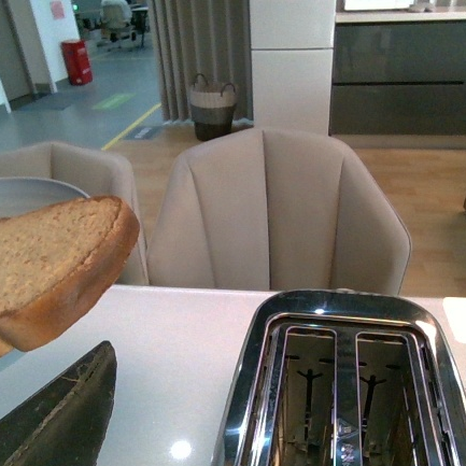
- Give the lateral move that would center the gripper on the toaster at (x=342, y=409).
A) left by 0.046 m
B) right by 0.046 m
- B
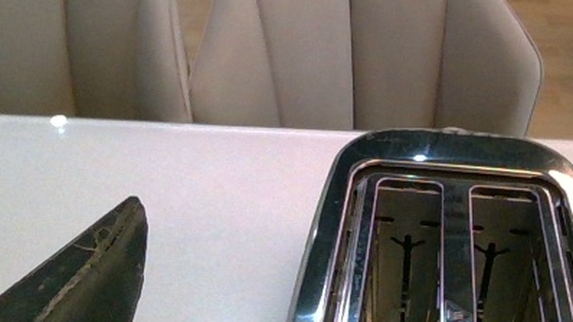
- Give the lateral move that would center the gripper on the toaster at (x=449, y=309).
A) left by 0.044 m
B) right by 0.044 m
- B
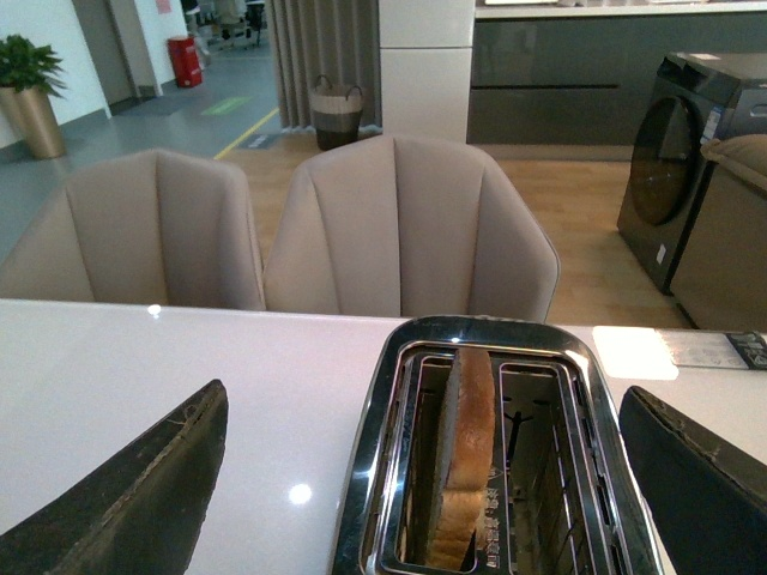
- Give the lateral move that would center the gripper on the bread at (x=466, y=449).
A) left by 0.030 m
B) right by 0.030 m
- B
